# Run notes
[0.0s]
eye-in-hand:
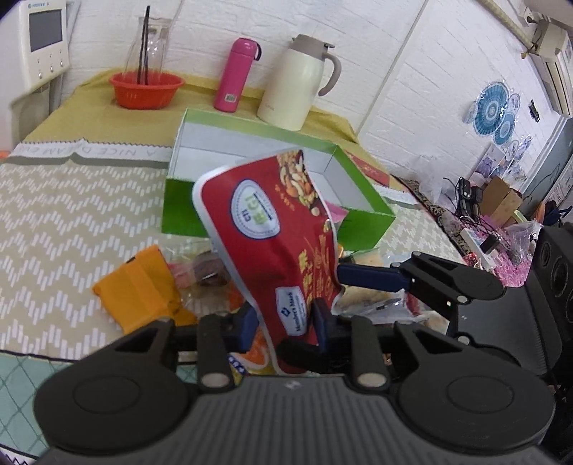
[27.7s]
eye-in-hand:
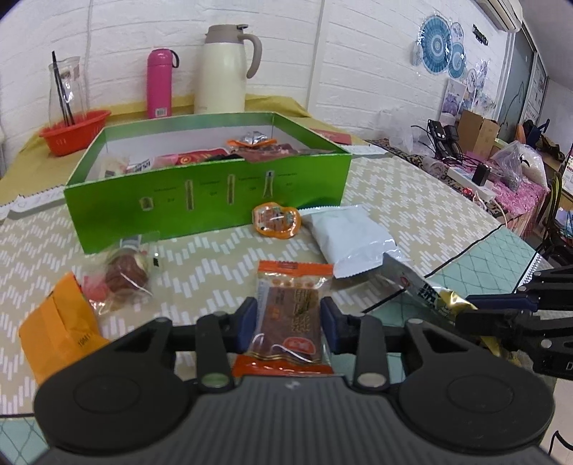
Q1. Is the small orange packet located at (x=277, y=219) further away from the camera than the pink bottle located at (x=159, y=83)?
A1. no

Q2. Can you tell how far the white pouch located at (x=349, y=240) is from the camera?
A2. It's about 221 mm away.

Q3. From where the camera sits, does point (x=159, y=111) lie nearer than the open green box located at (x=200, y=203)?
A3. no

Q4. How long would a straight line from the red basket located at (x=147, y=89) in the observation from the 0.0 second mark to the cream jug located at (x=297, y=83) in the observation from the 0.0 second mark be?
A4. Looks like 358 mm.

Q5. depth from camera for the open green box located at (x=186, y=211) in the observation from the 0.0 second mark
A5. 246 mm, roughly.

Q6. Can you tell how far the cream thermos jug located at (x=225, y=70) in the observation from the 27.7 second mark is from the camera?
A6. Approximately 520 mm.

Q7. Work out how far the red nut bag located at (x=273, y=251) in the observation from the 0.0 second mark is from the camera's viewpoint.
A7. Roughly 123 mm.

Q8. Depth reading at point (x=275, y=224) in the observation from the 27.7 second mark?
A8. It's roughly 249 mm from the lens.

